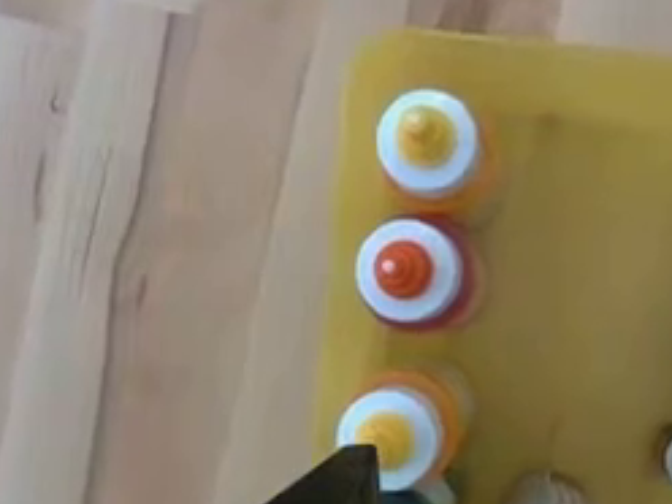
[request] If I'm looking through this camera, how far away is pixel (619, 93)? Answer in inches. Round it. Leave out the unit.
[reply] 12
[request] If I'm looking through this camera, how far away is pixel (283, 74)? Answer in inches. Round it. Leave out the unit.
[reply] 14
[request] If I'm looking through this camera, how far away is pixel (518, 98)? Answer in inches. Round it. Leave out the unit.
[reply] 13
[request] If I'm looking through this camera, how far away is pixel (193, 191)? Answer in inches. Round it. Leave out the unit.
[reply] 14
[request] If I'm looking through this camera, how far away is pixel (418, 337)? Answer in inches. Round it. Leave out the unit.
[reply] 13
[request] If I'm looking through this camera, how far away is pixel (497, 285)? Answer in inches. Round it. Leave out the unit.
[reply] 13
